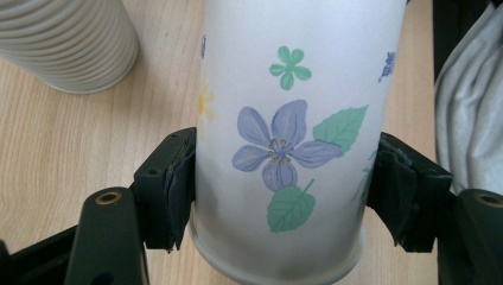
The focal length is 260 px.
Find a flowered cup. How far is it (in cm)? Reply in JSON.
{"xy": [298, 55], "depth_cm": 5.2}
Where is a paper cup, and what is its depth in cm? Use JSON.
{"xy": [69, 39], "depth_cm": 12.2}
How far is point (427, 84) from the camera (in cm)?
21.2
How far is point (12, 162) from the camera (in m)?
0.161
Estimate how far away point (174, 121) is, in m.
0.178
